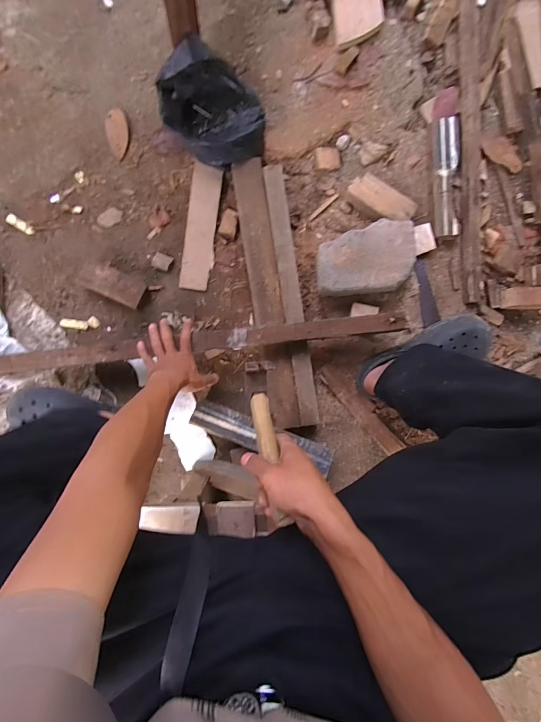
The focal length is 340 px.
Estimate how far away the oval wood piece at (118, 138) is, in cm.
70.5
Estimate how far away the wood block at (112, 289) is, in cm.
72.1
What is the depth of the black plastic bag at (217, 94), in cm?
65.8
